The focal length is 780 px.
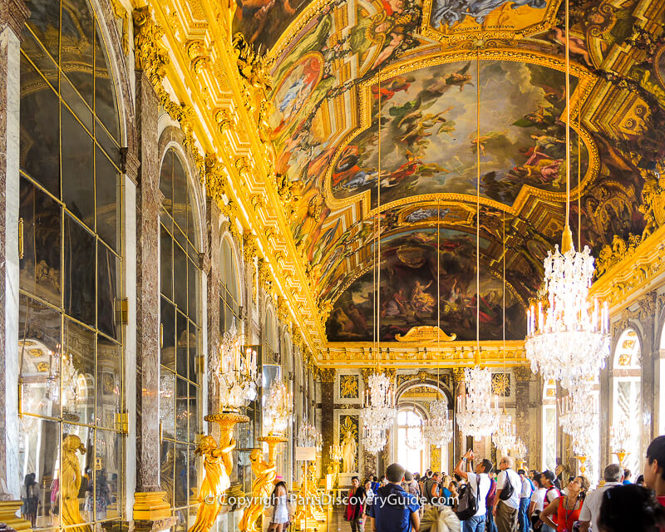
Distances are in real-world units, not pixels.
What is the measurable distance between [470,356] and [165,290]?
2708cm

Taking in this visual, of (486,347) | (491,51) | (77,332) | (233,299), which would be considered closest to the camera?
(77,332)

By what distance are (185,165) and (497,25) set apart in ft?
29.6

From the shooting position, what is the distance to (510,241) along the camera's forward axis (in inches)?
1142

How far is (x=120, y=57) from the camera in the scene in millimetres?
6773

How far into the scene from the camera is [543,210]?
2481 cm

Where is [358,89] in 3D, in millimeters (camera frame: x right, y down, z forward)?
(576, -3885, 17047)

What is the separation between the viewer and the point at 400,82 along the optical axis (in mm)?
17656

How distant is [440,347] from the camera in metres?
34.2

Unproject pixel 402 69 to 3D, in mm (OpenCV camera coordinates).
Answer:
(1543, -4320, 17031)

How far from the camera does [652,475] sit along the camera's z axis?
339 cm

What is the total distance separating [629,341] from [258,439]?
1466cm

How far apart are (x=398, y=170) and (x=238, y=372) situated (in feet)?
50.0

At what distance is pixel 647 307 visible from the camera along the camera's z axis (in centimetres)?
1945

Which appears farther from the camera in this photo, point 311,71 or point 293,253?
point 293,253

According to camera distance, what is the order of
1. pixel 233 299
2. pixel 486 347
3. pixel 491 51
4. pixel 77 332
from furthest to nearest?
pixel 486 347
pixel 491 51
pixel 233 299
pixel 77 332

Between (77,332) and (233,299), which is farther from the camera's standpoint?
(233,299)

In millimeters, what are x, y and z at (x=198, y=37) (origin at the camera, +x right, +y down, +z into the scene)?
(-1494, -2539, 8625)

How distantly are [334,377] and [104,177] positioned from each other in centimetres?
2860

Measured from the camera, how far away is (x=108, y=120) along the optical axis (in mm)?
6477

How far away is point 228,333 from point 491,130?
14062 mm

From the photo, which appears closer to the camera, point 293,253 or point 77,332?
point 77,332

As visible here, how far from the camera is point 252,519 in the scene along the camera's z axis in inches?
384
